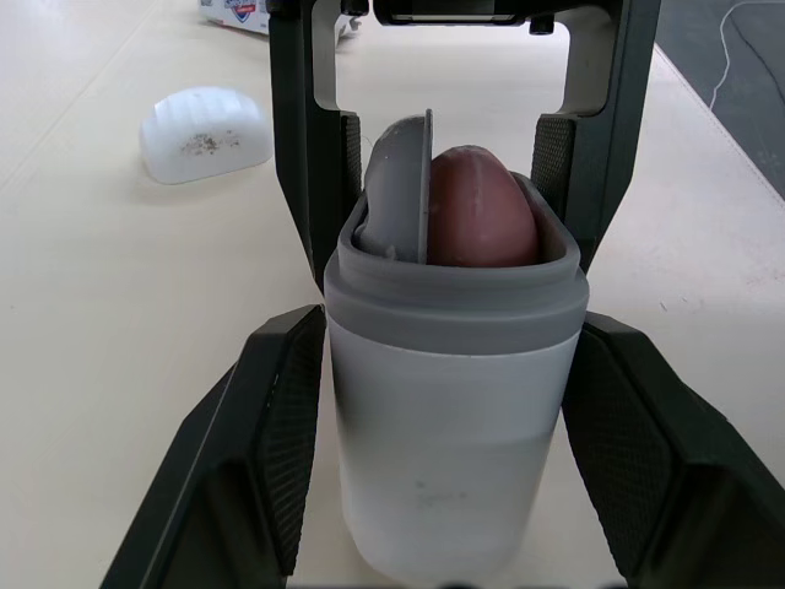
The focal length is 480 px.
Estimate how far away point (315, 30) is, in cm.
9.7
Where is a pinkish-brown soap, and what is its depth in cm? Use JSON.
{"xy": [478, 201], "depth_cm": 7.9}
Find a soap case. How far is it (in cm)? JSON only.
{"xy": [448, 417], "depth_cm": 7.4}
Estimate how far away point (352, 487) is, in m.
0.092
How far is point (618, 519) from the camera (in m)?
0.072
